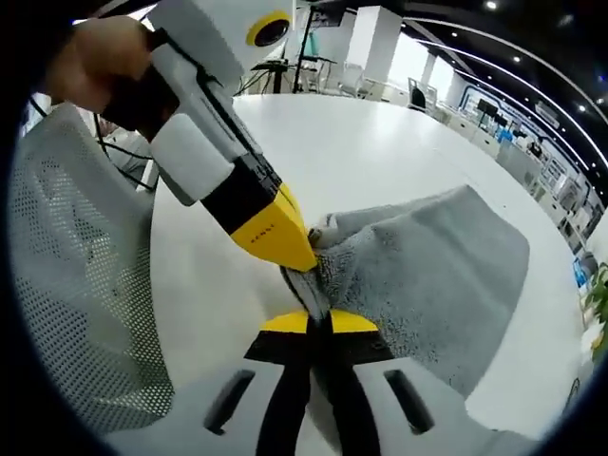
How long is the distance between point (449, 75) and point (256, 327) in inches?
279.95

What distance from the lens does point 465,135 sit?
186.1 centimetres

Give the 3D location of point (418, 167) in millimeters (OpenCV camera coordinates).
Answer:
(184, -96, 311)

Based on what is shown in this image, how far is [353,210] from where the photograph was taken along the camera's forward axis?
0.203m

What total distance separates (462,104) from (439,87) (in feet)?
3.101

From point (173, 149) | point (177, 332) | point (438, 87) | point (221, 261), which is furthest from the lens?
point (438, 87)

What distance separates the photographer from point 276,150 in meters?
0.272

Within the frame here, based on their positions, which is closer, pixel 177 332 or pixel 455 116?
pixel 177 332

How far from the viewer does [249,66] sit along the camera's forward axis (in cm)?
9.4

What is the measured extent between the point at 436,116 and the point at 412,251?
314.5 cm

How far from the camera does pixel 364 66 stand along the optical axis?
10.150 feet

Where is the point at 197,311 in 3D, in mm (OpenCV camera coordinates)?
(-80, 61, 111)

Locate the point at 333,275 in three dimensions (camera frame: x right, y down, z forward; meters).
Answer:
(0.013, 0.034, 0.124)

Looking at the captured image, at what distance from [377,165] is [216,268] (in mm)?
255

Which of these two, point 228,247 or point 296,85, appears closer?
point 228,247

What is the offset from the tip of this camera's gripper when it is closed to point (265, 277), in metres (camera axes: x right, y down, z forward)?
(-0.046, -0.015, 0.011)

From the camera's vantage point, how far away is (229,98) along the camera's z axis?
10.5 centimetres

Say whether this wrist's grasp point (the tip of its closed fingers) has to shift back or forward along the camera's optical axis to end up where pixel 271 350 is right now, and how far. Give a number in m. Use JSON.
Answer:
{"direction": "back", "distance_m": 0.061}

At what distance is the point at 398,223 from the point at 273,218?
0.445 ft

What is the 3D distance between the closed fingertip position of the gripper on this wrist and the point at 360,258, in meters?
0.041

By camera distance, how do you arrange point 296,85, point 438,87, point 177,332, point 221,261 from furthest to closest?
1. point 438,87
2. point 296,85
3. point 221,261
4. point 177,332

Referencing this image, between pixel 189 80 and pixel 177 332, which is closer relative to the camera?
pixel 189 80

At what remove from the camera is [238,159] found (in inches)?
2.66

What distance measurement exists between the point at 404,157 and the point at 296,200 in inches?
9.67

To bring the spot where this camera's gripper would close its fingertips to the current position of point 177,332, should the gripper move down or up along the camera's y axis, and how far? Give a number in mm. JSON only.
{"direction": "down", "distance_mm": 18}

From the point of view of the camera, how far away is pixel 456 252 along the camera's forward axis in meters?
0.161

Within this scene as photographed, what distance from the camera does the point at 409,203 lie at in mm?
221
